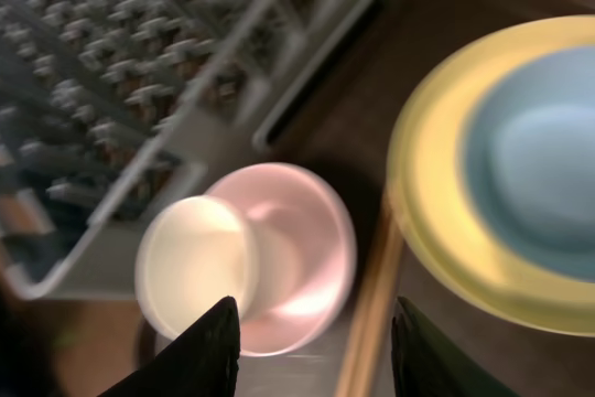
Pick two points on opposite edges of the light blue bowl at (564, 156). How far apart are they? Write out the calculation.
Physical size ≈ 13.3 cm
Opposite edges: (564, 51), (564, 274)
Apparent size = 274 - 51 = 223 px
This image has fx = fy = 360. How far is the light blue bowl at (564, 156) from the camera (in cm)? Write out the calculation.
Depth = focal length * physical size / apparent size = 360 * 13.3 / 223 = 21.5 cm
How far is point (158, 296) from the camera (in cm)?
19.6
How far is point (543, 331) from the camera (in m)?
0.203
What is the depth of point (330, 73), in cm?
27.6
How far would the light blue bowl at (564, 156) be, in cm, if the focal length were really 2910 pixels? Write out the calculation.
Depth = focal length * physical size / apparent size = 2910 * 13.3 / 223 = 173.6 cm
